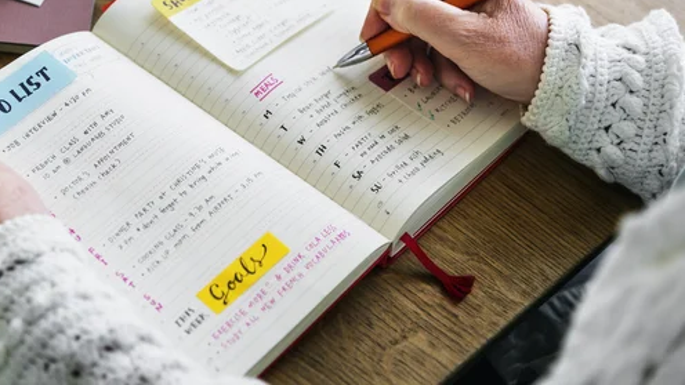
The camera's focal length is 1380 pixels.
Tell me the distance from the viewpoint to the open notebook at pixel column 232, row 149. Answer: 67.7 centimetres or so.
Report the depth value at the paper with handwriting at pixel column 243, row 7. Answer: Roughly 74.3 centimetres.
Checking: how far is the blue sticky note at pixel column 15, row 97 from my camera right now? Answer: About 68.2 centimetres from the camera.
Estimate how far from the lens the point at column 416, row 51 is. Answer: 72.8 centimetres or so.
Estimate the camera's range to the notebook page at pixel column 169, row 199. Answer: Maybe 65.4 centimetres.
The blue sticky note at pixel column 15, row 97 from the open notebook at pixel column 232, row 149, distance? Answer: ~11.1 centimetres
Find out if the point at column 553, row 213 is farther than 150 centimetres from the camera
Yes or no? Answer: no
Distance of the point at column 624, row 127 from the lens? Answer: 67.3 centimetres, roughly.
